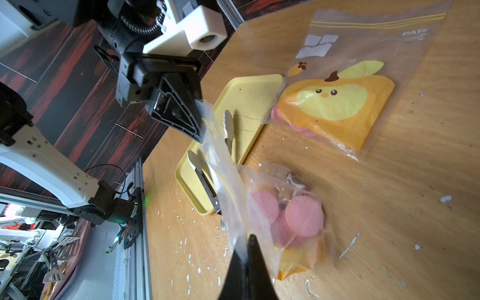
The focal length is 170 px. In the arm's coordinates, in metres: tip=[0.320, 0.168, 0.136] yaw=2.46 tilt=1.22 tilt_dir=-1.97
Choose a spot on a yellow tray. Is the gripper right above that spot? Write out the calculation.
Yellow tray: pixel (247, 96)
Where the gripper would land: (314, 264)
Offset right in the image ≈ -0.082 m
Offset up in the image ≈ 0.326 m
Image right, in the arm's axes = (cos(yaw), sin(yaw)) = (cos(2.46), sin(2.46)) = (-0.777, 0.630)
Image up, in the arm's axes = (-sin(yaw), cos(yaw)) = (-0.630, -0.777)
Move = offset right · image right + offset up · image up = -0.082 · (-0.777, 0.630) + 0.326 · (-0.630, -0.777) = (-0.142, -0.305) m
Goal = tip + move = (0.320, 0.168) + (-0.142, -0.305) = (0.178, -0.137) m
Distance to move = √((-0.142)² + (-0.305)²) = 0.336 m
Lined up (within 0.02 m)? 0.336 ≥ 0.02, so no
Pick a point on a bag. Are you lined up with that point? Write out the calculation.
Bag: pixel (355, 63)
Where the gripper would land: (314, 264)
Offset right in the image ≈ 0.119 m
Offset up in the image ≈ 0.225 m
Image right, in the arm's axes = (cos(yaw), sin(yaw)) = (cos(2.46), sin(2.46)) = (-0.777, 0.630)
Image up, in the arm's axes = (-sin(yaw), cos(yaw)) = (-0.630, -0.777)
Move = offset right · image right + offset up · image up = 0.119 · (-0.777, 0.630) + 0.225 · (-0.630, -0.777) = (-0.234, -0.100) m
Goal = tip + move = (0.320, 0.168) + (-0.234, -0.100) = (0.086, 0.068) m
Distance to move = √((-0.234)² + (-0.100)²) = 0.254 m
Lined up (within 0.02 m)? 0.254 ≥ 0.02, so no
